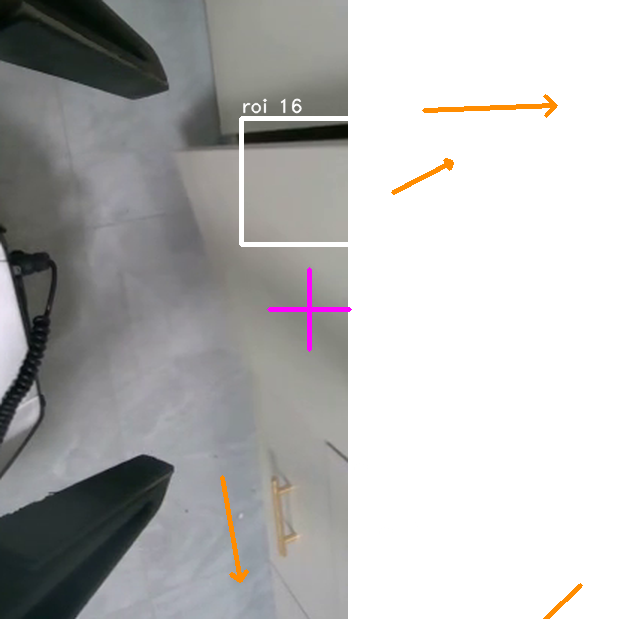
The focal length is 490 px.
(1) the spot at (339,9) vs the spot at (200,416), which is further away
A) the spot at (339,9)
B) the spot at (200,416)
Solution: B) the spot at (200,416)
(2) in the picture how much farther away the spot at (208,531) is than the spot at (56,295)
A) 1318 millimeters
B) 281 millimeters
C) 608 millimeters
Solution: B) 281 millimeters
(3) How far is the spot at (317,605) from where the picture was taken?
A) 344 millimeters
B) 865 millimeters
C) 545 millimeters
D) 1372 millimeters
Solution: B) 865 millimeters
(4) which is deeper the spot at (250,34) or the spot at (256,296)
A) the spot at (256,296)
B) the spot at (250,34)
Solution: A) the spot at (256,296)
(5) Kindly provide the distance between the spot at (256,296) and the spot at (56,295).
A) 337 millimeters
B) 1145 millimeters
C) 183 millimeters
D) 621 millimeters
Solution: A) 337 millimeters
